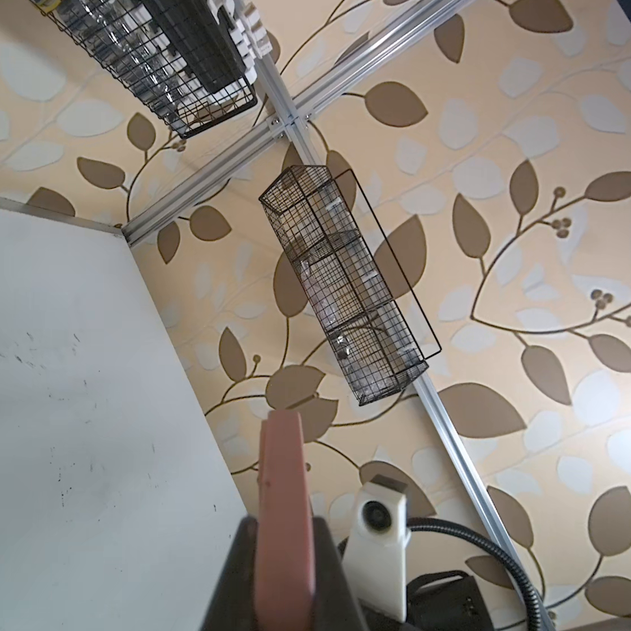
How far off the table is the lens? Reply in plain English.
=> The camera is 42.5cm above the table.
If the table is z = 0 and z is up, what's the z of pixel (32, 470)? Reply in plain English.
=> Pixel (32, 470) is 0.0cm above the table.
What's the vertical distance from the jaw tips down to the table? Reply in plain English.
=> The fingertips are 37.5cm off the table.
